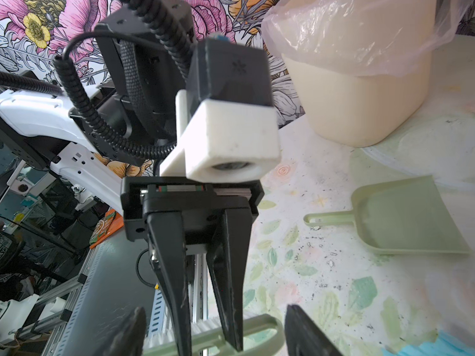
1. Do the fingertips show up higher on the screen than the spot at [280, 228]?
No.
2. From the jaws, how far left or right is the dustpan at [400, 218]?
The lateral move that lines the hand up with the dustpan at [400, 218] is 28.7 centimeters to the right.
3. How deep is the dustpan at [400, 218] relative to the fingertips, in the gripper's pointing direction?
Moving straight along its axis, the tool tip reaches the level of the dustpan at [400, 218] after 21.2 centimeters.
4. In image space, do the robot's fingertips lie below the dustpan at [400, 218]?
Yes.
